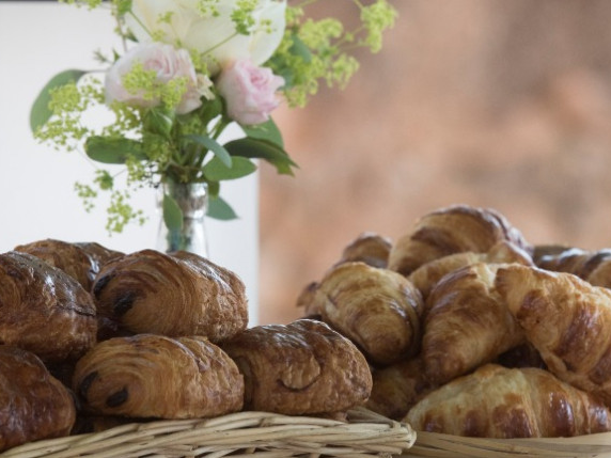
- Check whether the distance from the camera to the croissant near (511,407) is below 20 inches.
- no
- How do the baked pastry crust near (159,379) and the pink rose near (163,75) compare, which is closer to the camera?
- Between the pink rose near (163,75) and the baked pastry crust near (159,379), the nearer to the camera turns out to be the baked pastry crust.
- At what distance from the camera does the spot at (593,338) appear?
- The spot at (593,338) lies at roughly 36.0 inches from the camera.
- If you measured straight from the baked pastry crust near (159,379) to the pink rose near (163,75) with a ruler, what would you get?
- The Euclidean distance from the baked pastry crust near (159,379) to the pink rose near (163,75) measures 9.4 inches.
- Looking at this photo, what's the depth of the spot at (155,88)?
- The distance from the camera to the spot at (155,88) is 39.1 inches.
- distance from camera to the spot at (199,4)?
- The spot at (199,4) lies at roughly 39.9 inches from the camera.
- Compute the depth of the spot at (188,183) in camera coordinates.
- The distance between the lens and the spot at (188,183) is 41.6 inches.
